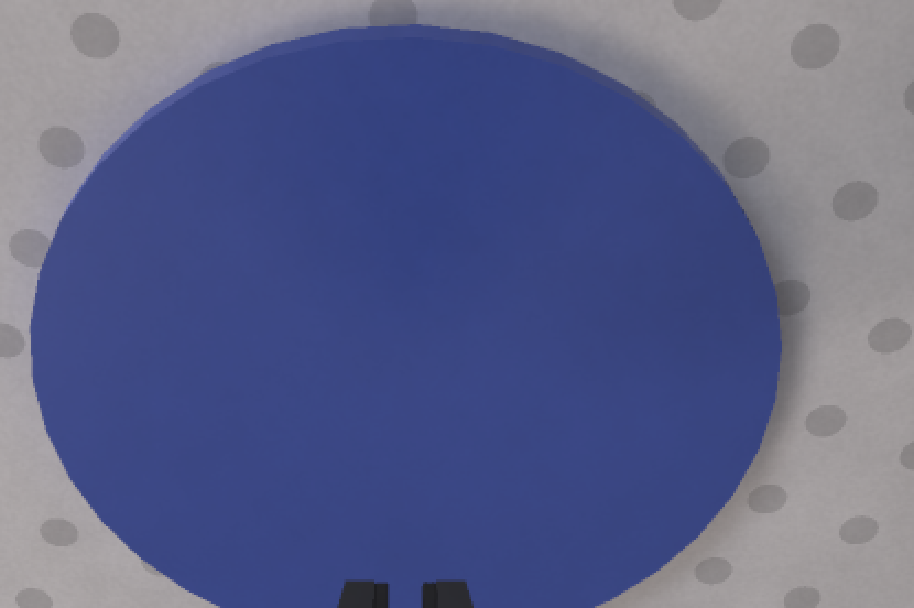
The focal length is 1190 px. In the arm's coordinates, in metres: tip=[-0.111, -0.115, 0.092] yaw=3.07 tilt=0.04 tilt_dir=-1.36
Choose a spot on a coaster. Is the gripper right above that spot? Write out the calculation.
Coaster: at (406, 331)
Going straight down, the gripper lands at: (407, 419)
Offset right in the image ≈ 0.000 m
Offset up in the image ≈ 0.014 m
Image right, in the arm's axes = (cos(yaw), sin(yaw)) = (cos(3.07), sin(3.07)) = (-0.997, 0.072)
Image up, in the arm's axes = (-sin(yaw), cos(yaw)) = (-0.072, -0.997)
Move = offset right · image right + offset up · image up = 0.000 · (-0.997, 0.072) + 0.014 · (-0.072, -0.997) = (-0.001, -0.014) m
New position = tip + move = (-0.111, -0.115) + (-0.001, -0.014) = (-0.112, -0.129) m
Distance to move = √((-0.001)² + (-0.014)²) = 0.014 m
Lined up (within 0.02 m)? 0.014 < 0.02, so yes
